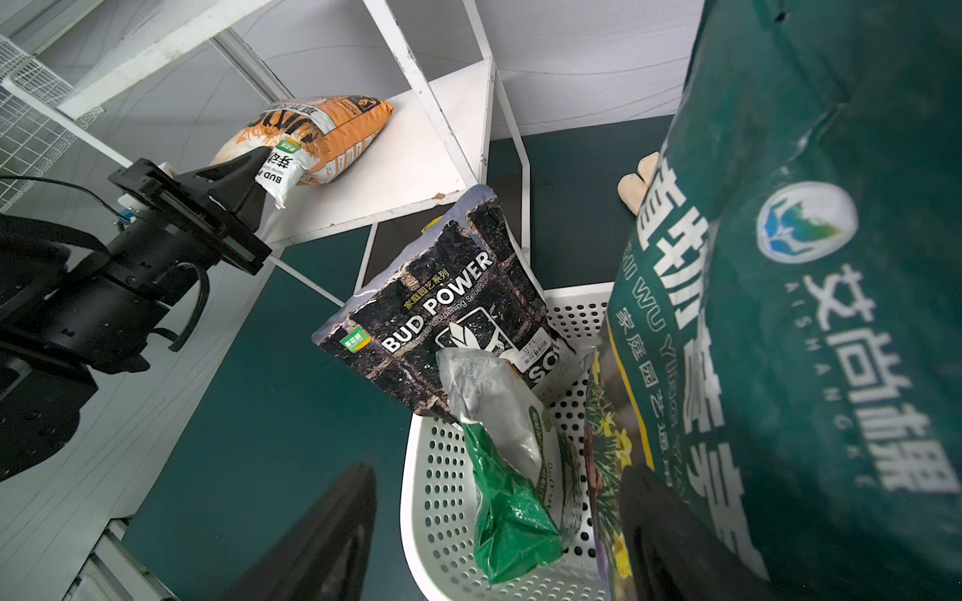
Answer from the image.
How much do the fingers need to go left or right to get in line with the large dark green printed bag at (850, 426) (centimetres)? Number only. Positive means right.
+6.7

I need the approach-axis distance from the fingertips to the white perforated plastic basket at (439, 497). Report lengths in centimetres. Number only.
14.6

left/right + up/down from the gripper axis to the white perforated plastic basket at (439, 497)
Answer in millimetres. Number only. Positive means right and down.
(-51, +221)

